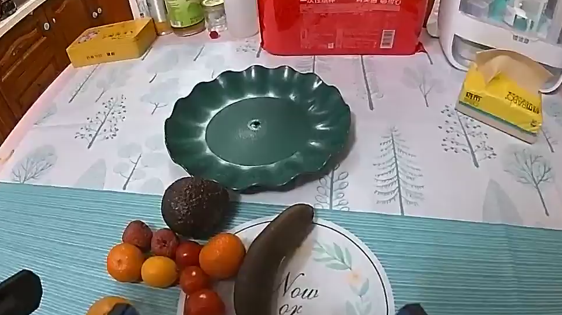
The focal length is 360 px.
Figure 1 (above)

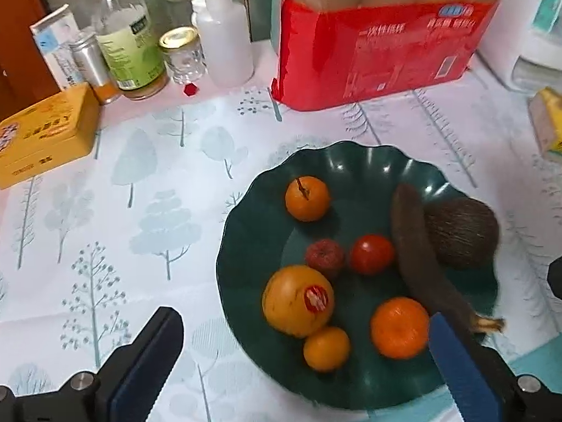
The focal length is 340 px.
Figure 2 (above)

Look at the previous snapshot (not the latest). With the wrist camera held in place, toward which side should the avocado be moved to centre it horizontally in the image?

right

